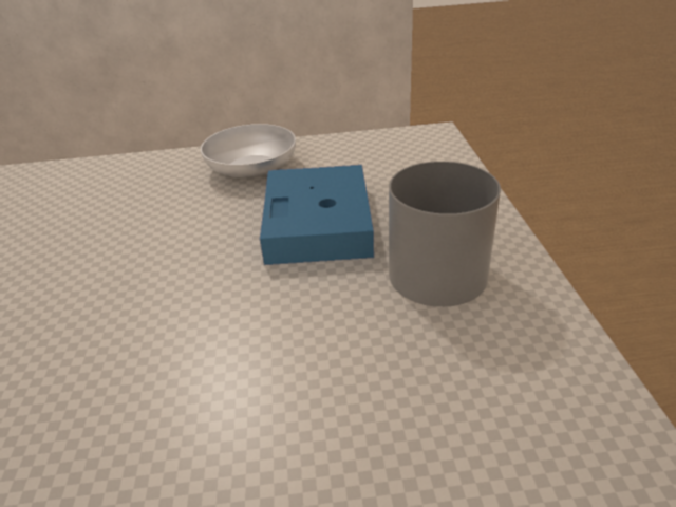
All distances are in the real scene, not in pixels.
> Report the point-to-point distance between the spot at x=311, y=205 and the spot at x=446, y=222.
164 millimetres
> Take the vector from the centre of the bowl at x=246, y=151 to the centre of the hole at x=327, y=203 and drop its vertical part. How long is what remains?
167 millimetres
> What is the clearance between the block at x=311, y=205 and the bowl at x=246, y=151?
17 millimetres
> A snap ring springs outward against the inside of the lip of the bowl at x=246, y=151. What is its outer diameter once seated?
106 millimetres
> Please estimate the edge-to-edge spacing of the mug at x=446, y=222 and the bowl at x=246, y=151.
167 millimetres
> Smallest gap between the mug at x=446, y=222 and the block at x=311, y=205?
17 millimetres
